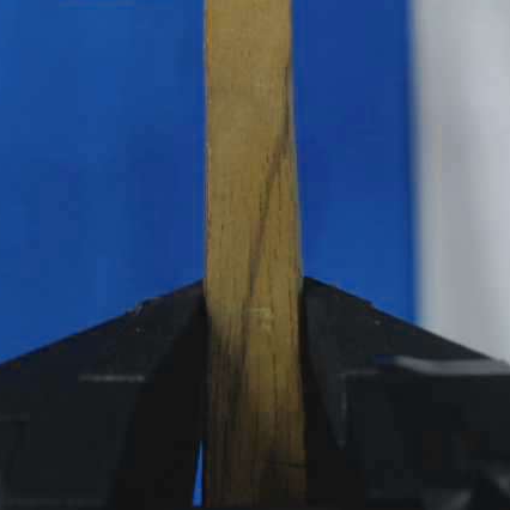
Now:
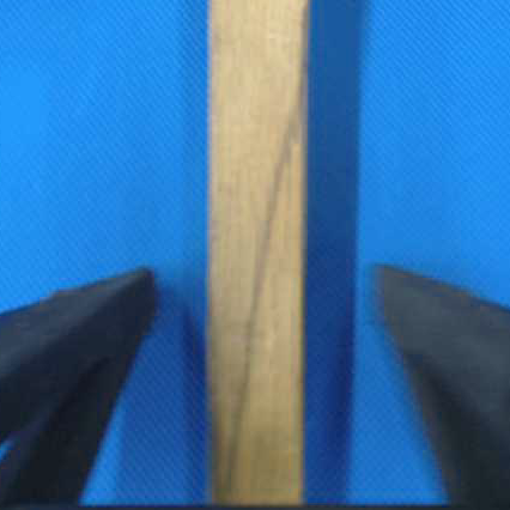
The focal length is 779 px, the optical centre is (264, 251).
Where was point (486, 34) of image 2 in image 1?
hidden
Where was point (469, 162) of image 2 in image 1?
hidden
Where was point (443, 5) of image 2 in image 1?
hidden
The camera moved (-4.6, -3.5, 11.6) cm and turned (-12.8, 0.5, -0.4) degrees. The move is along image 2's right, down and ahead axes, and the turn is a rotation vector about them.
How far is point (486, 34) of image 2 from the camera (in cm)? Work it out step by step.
Same point in image 1: hidden, so can't triangulate
Depth ≈ 17.2 cm
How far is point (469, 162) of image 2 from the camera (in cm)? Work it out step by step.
Same point in image 1: hidden, so can't triangulate
Depth ≈ 16.9 cm
